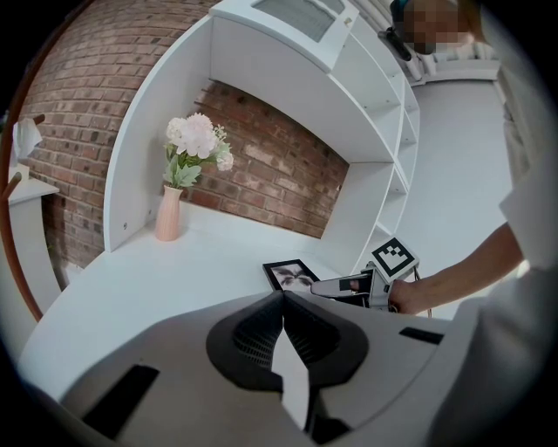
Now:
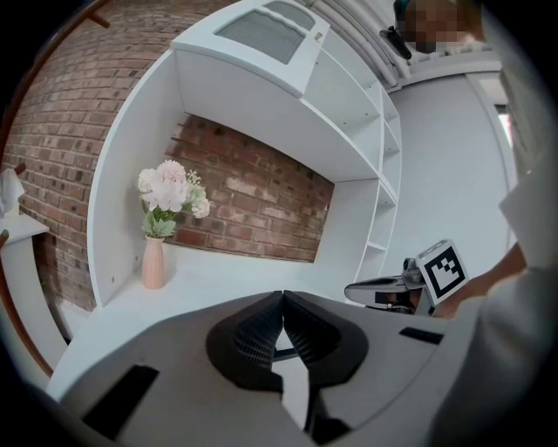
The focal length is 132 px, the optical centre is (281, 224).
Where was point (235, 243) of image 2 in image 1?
[248, 209]
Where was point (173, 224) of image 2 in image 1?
[197, 171]
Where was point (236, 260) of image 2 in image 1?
[248, 225]
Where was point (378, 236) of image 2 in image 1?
[386, 222]
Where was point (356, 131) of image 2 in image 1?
[376, 116]
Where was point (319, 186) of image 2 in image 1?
[334, 165]
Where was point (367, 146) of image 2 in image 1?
[385, 131]
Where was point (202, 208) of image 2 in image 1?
[227, 160]
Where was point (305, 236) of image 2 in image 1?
[315, 212]
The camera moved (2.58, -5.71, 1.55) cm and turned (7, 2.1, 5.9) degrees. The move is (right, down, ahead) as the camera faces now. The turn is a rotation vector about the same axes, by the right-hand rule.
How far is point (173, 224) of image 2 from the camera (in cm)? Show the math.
Same point in image 1: (197, 171)
Lens distortion: too large to triangulate
Depth by eye ≈ 20.9 cm
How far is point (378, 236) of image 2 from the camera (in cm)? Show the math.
Same point in image 1: (386, 222)
Lens distortion: too large to triangulate
Depth by eye ≈ 62.4 cm
